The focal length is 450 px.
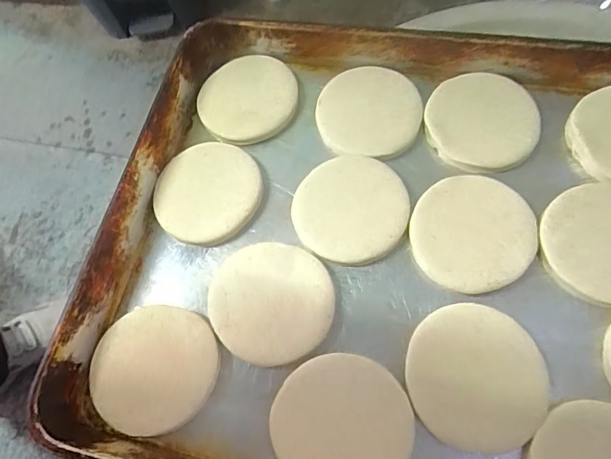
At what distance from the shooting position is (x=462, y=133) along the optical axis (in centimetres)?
42.4

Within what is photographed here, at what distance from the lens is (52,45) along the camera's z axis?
1.327 meters

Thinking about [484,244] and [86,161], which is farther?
[86,161]

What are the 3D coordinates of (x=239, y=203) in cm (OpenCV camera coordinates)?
(-5.9, -2.3, 39.9)

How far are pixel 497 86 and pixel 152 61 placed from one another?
114.1 cm

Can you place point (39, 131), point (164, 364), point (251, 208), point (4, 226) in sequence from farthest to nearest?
1. point (39, 131)
2. point (4, 226)
3. point (251, 208)
4. point (164, 364)

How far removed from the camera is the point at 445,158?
1.376 ft

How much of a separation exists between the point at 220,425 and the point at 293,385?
0.219 feet

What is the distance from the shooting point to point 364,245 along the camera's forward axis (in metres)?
0.374

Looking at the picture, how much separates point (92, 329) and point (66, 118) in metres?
1.002

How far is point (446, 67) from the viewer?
457mm

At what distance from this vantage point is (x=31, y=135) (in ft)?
3.872

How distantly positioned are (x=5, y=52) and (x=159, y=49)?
1.586 feet

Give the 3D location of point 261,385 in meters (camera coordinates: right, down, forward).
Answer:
(-0.035, 0.122, 0.352)

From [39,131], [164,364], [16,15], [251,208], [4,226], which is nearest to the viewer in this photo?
[164,364]

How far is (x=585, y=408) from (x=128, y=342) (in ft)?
1.123

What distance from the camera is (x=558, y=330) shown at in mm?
349

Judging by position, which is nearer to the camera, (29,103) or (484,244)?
(484,244)

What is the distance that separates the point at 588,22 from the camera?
0.475 metres

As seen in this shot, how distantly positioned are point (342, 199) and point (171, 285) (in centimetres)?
16.8

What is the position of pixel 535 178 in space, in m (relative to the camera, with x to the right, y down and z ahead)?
(0.207, -0.046, 0.407)

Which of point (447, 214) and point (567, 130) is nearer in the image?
point (447, 214)

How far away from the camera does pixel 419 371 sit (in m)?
0.334
